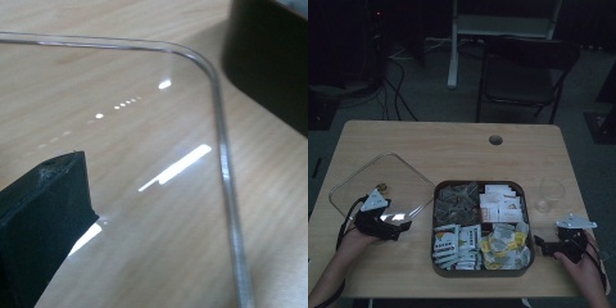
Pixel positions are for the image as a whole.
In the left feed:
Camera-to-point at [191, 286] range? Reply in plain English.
Close to 4.6 in.
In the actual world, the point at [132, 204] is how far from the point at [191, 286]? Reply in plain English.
Around 1.9 in, point to point.
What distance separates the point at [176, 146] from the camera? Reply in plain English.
Maybe 6.3 in.
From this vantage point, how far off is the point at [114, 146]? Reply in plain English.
Roughly 6.4 in.
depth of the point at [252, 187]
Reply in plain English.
Looks like 5.6 in.
